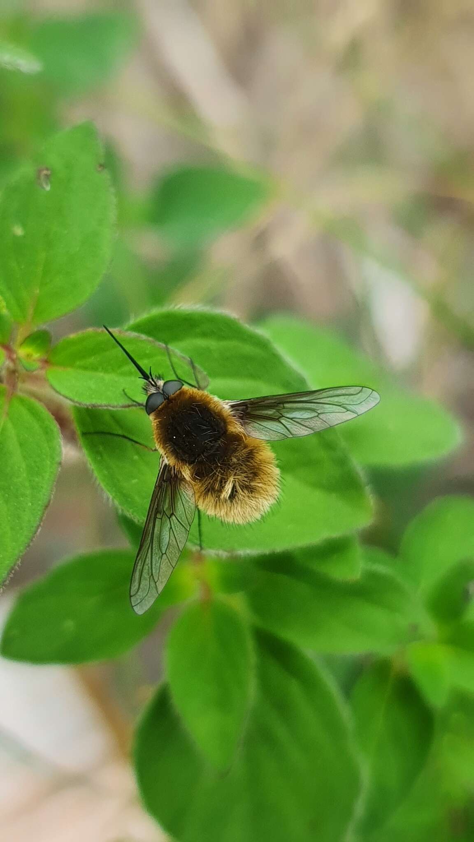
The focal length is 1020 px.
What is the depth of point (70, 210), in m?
0.068
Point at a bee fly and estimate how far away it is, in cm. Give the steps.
Location: (217, 460)
Edges: (131, 573), (367, 387)
Size in the image = sqrt((367 - 131)^2 + (573 - 387)^2) = 300 px
Actual size ≈ 2.2 cm
Distance from the camera = focal length * actual size / size in the image = 1020 * 2.2 / 300 = 7.5 cm
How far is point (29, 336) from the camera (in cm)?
7.0
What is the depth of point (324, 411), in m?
0.075
